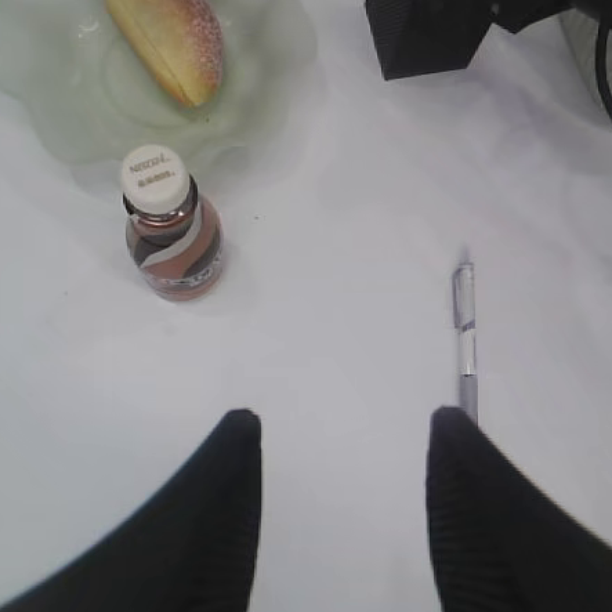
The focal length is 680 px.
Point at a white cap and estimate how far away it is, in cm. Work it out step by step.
Position in the image: (156, 183)
Opposite edges: (156, 145), (156, 214)
Apparent size = 214 - 145 = 69 px
Physical size ~ 3.4 cm
Depth = focal length * physical size / apparent size = 680 * 3.4 / 69 = 33.5 cm
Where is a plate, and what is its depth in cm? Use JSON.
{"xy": [61, 55], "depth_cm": 49.7}
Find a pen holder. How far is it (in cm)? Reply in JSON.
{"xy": [426, 31], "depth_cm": 48.7}
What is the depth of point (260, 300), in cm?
48.8
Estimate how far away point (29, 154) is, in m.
0.495
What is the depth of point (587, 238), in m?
0.531
